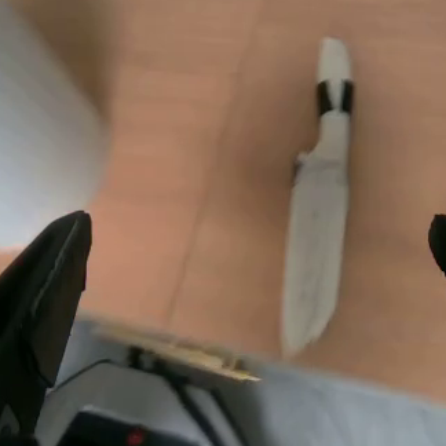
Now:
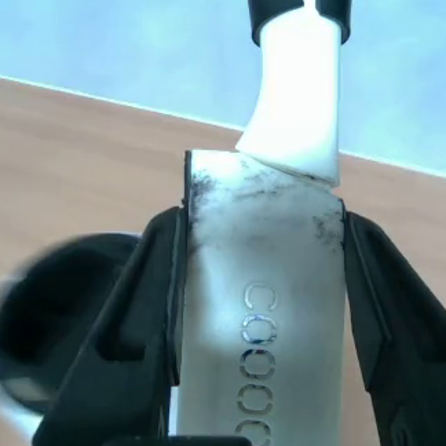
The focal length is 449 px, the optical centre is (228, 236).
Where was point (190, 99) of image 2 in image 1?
out of view
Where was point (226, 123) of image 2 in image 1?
out of view
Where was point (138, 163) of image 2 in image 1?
out of view
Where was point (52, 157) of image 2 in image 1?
out of view
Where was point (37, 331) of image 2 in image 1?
out of view
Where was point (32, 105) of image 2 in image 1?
out of view
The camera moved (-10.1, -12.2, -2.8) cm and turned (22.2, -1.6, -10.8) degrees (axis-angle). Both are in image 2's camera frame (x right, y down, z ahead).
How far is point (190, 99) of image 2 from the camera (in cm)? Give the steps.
In image 1: out of view, so can't triangulate
Depth by eye ≈ 77.0 cm
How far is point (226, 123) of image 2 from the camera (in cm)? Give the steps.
In image 1: out of view, so can't triangulate
Depth by eye ≈ 77.5 cm
